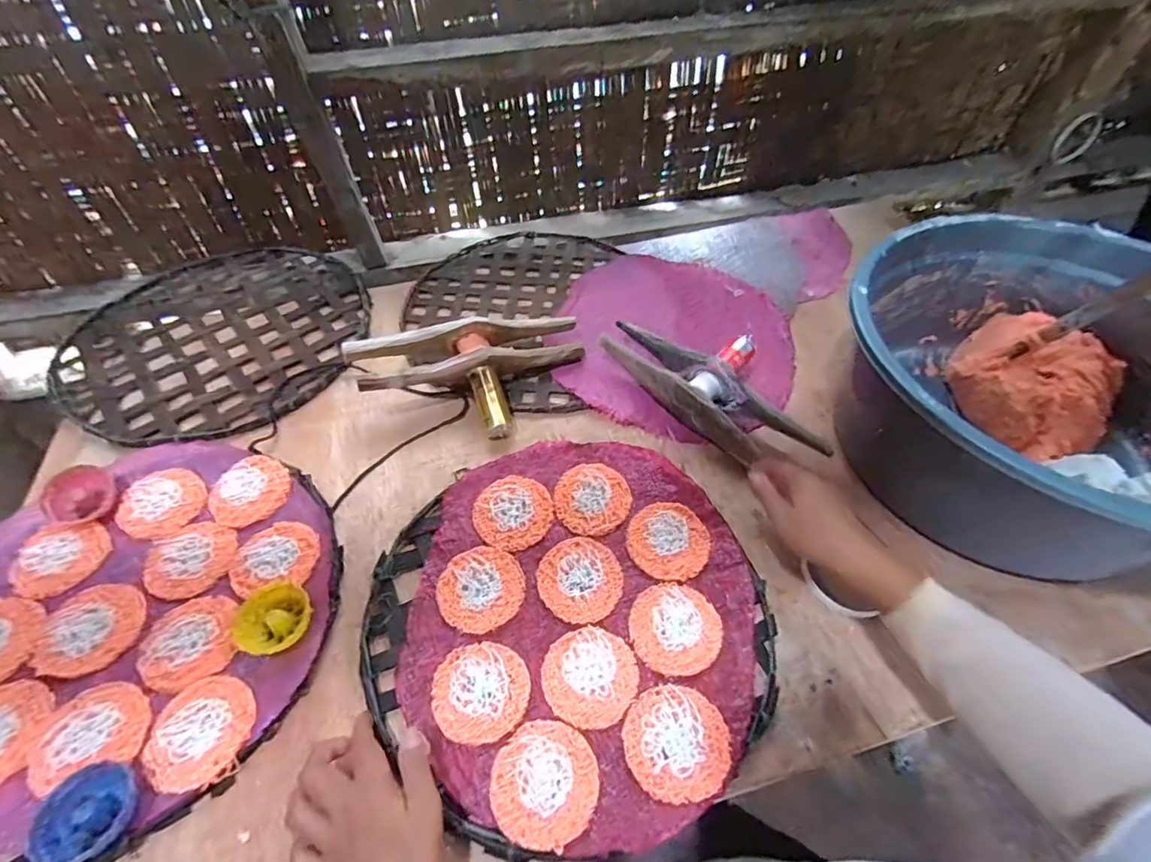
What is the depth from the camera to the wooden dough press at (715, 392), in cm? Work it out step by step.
Opposite edges: (599, 341), (833, 453)
Physical size parallel to the image plane ≈ 30.6 cm
Size in the image = √((833 − 599)² + (453 − 341)²) = 259 px
Focal length ≈ 530 px
Depth = focal length × physical size / size in the image = 530 × 30.6 / 259 = 62.6 cm
